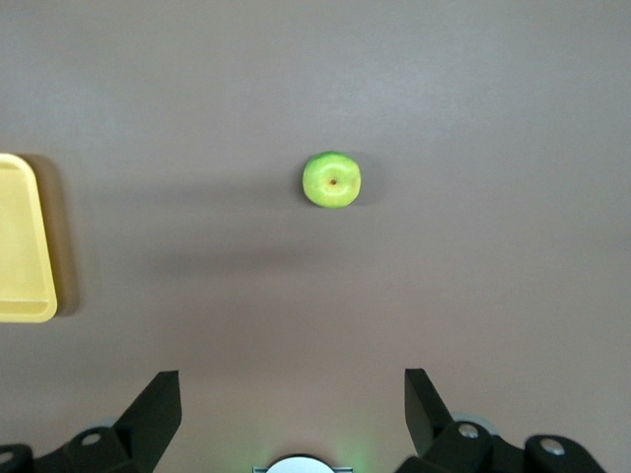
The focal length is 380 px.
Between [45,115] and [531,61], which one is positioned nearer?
[531,61]

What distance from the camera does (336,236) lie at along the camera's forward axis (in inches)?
23.19

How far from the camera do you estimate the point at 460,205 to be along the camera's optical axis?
571 millimetres

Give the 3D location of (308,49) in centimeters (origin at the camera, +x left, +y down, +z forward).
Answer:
(1.3, -25.8, 51.9)

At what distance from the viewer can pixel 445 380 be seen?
0.653 metres

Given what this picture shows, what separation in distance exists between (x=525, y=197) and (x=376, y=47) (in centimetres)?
30.9

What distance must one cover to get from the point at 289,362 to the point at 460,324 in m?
0.293

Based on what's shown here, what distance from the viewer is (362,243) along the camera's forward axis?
0.592 metres

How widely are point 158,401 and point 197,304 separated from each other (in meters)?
0.520

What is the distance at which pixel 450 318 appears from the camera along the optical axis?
621mm

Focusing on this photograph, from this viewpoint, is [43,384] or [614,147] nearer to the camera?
[614,147]

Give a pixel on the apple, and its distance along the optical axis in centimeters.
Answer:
(331, 179), 50.4 centimeters

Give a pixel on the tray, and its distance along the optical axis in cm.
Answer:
[20,246], 59.7 cm

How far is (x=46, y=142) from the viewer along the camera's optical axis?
56.0 centimetres

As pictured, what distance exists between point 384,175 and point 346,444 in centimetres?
49.1

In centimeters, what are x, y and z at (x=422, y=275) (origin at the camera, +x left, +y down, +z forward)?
(-16.5, 5.9, 60.2)

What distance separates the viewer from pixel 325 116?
542 mm

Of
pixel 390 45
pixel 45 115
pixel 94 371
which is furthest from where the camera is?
pixel 94 371

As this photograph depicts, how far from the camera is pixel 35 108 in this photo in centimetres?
54.8
